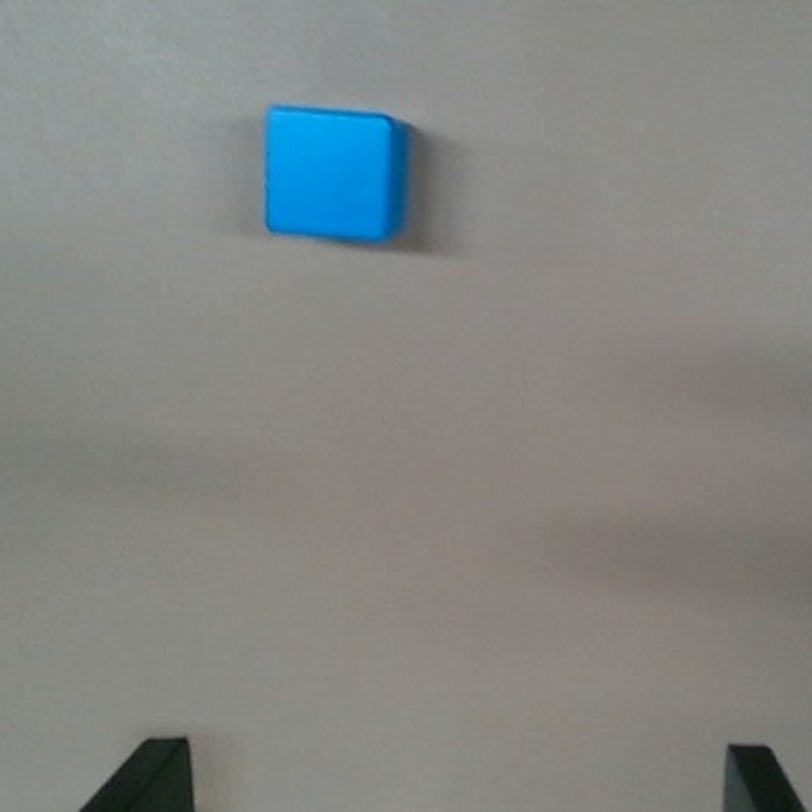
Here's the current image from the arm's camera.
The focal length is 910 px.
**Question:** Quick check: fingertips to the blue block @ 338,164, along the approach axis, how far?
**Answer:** 8.1in.

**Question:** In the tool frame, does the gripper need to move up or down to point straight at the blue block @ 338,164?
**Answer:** Up.

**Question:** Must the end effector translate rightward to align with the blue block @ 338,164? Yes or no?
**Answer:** No.

